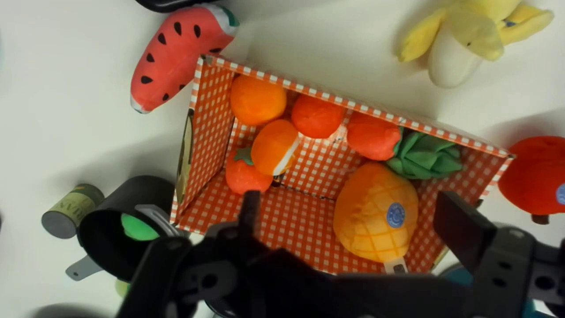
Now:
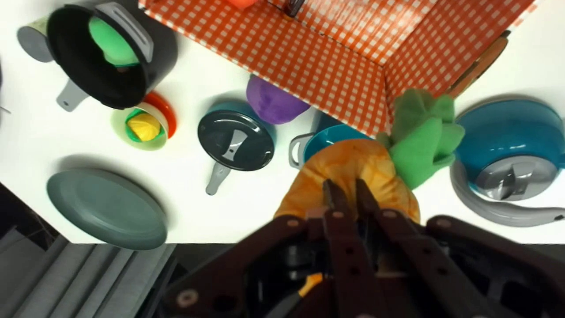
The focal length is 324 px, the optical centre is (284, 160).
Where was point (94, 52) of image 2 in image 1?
[115, 229]
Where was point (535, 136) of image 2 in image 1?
hidden
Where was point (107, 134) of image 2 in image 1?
[101, 286]
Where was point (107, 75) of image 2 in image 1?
[125, 249]
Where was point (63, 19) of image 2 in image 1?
[98, 213]
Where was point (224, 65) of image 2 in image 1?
hidden
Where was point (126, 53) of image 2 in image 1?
[152, 235]
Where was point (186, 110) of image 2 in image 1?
hidden
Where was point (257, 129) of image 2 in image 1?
hidden
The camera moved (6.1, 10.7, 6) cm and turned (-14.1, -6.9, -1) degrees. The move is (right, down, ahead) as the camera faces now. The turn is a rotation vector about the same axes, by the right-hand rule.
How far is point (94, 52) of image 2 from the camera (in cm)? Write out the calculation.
Match in image 1: (115, 229)
Lens distortion: small
With the camera's turn undone = (115, 229) rotated by (14.1, 6.9, 1) degrees = (164, 144)
Shift in y = 144 - 52 = 92 px
Pixels from centre = 144 - 160 = -16 px
Depth = (focal length * move down - pixels from centre * move ahead) / shift = (324 * 10.7 - (-16) * 6) / 92 = (3466.8 - (-96)) / 92 = 3562.8 / 92 = 38.7 cm
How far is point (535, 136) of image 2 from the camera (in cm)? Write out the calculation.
Match in image 1: hidden, so can't triangulate
Estimated depth: about 33.2 cm
